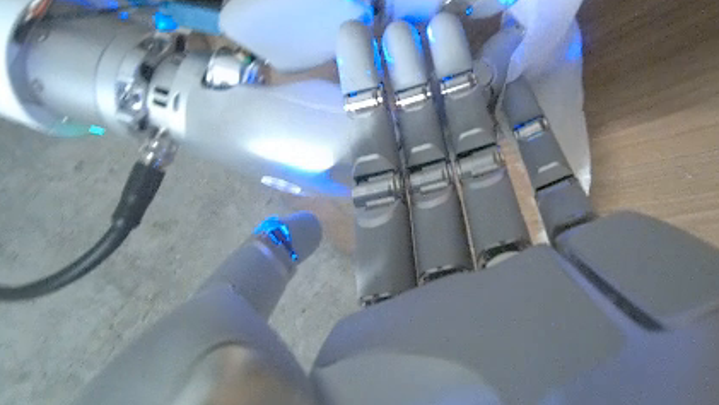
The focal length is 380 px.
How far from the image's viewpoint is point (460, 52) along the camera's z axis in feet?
0.398

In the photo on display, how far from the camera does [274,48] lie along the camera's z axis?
16.3 centimetres

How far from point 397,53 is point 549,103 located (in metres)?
0.093

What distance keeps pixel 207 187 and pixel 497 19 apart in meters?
0.731

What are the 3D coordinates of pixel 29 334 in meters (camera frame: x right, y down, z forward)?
(-0.504, 0.186, 0.703)

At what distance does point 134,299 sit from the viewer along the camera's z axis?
2.491ft

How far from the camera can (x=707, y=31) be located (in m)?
0.134

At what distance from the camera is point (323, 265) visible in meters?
0.900

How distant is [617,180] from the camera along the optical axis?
22.3 cm

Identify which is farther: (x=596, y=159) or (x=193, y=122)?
(x=596, y=159)

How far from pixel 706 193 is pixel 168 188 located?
81.7cm

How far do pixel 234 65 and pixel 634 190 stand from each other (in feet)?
0.780

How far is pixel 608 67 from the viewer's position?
0.173 metres

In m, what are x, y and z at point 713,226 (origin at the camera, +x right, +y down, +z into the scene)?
(0.213, 0.014, 0.201)

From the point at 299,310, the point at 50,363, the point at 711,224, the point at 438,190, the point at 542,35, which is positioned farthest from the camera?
the point at 299,310

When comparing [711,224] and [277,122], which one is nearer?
[277,122]

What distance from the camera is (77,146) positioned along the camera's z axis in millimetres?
738

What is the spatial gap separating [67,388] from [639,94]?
0.871 metres

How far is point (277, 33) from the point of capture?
0.156 metres

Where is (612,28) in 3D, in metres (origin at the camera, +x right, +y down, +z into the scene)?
(0.118, -0.075, 0.158)

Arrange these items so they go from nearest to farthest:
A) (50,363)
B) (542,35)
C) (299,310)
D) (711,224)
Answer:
1. (542,35)
2. (711,224)
3. (50,363)
4. (299,310)
